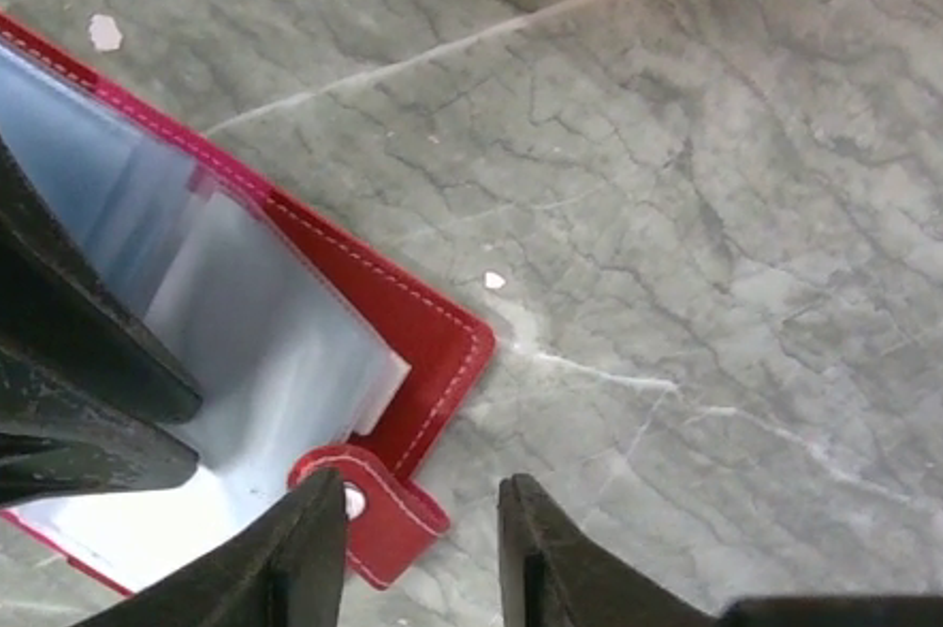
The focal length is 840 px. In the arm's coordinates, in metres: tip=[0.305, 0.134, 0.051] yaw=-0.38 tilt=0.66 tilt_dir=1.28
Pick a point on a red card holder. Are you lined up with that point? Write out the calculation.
Red card holder: pixel (444, 342)
Where the gripper would land, going straight down: (451, 423)
Offset right in the picture ≈ -0.002 m
Offset up in the picture ≈ 0.019 m
Picture right, in the arm's axes = (cos(yaw), sin(yaw)) = (cos(-0.38), sin(-0.38)) = (0.929, -0.371)
Picture up, in the arm's axes = (-sin(yaw), cos(yaw)) = (0.371, 0.929)
Move = offset right * picture right + offset up * picture up = -0.002 * (0.929, -0.371) + 0.019 * (0.371, 0.929) = (0.005, 0.018) m
Target = tip + move = (0.305, 0.134) + (0.005, 0.018) = (0.310, 0.152) m
Length of the move = sqrt(0.005^2 + 0.018^2) = 0.019 m
Lined up (within 0.02 m)? 0.019 < 0.02, so yes
